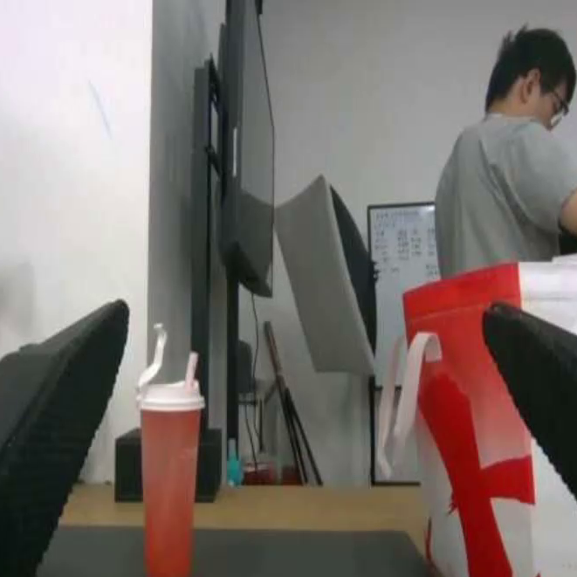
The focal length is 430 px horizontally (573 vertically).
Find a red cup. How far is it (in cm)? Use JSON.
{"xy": [171, 407], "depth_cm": 52.6}
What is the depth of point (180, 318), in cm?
116.4
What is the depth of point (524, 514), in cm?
35.9
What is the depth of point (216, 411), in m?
1.53
